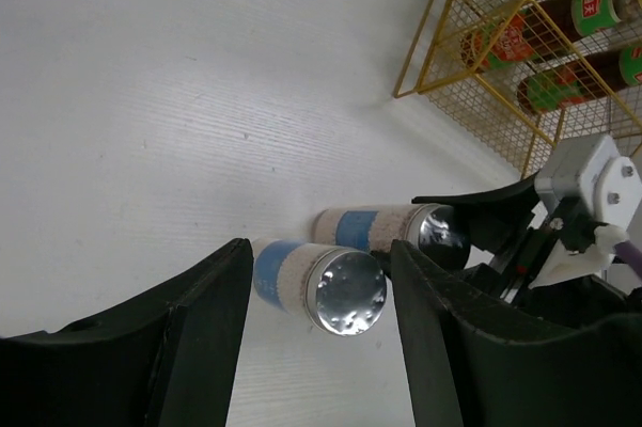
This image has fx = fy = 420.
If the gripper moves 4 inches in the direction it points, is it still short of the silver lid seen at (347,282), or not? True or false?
false
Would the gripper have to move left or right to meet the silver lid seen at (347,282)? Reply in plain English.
Should be right.
